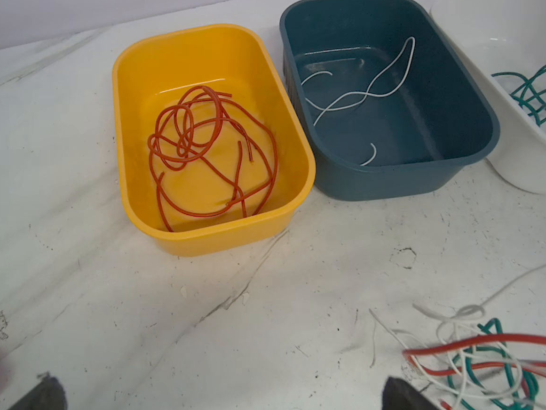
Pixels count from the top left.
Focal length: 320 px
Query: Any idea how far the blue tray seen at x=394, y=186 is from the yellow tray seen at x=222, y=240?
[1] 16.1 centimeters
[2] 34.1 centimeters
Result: [1] 16.1 centimeters
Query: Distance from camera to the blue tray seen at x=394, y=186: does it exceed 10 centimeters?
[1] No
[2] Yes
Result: [2] Yes
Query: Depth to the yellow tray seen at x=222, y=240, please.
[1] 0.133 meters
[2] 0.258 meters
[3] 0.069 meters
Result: [2] 0.258 meters
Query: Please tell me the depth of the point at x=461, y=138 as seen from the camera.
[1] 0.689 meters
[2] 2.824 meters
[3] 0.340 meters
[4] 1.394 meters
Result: [3] 0.340 meters
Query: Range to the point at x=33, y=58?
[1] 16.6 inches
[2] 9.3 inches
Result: [1] 16.6 inches
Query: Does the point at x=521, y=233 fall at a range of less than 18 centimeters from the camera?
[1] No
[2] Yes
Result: [1] No
